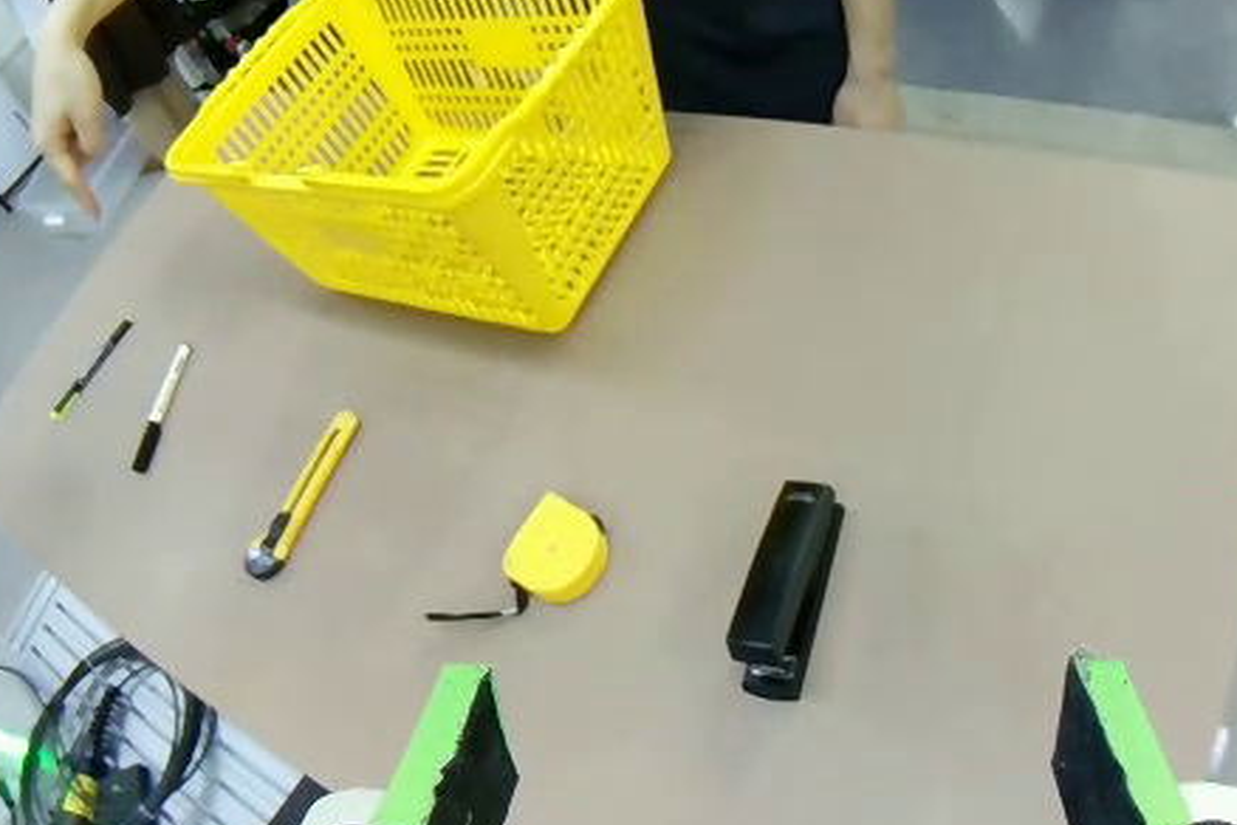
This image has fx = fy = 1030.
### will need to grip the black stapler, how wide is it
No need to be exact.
4 centimetres

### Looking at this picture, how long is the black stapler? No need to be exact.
12 centimetres

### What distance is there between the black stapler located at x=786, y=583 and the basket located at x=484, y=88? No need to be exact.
54 centimetres

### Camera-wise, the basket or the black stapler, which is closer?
the black stapler

